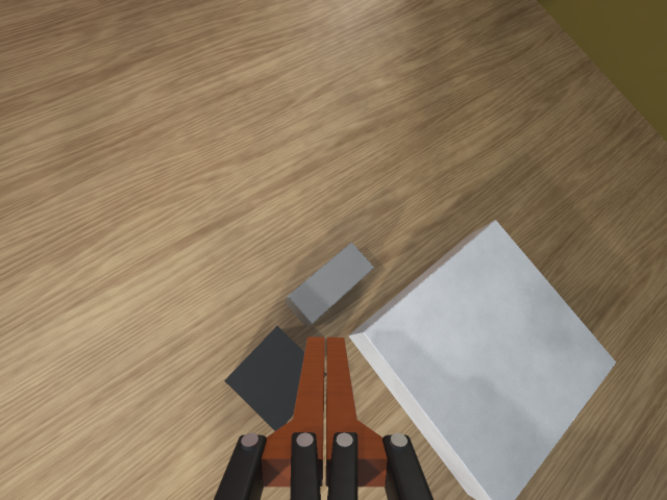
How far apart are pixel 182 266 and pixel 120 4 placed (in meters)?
0.25

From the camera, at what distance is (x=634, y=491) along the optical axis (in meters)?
0.28

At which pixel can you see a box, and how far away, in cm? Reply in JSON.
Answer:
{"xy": [486, 361], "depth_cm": 24.4}

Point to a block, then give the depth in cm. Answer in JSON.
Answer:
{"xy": [328, 284], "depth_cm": 24.6}

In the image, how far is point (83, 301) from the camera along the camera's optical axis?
236mm

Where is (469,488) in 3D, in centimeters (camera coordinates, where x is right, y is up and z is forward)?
(9.4, -16.5, 23.9)

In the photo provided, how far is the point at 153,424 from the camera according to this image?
8.84 inches

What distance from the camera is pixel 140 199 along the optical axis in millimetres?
264

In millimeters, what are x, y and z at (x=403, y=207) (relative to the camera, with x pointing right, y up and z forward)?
(64, 38, 312)

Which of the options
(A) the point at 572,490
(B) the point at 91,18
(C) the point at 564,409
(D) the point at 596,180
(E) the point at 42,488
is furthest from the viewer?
(D) the point at 596,180

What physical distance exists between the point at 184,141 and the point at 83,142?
2.88 inches

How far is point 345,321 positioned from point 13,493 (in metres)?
0.22

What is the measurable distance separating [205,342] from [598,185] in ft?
1.38

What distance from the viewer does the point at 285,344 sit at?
21.5 centimetres

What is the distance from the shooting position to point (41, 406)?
21.5 centimetres

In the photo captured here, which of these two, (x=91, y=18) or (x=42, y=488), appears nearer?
(x=42, y=488)

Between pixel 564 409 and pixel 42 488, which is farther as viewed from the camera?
pixel 564 409

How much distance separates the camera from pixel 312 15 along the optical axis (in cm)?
35.6

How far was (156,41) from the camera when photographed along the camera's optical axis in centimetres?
30.8
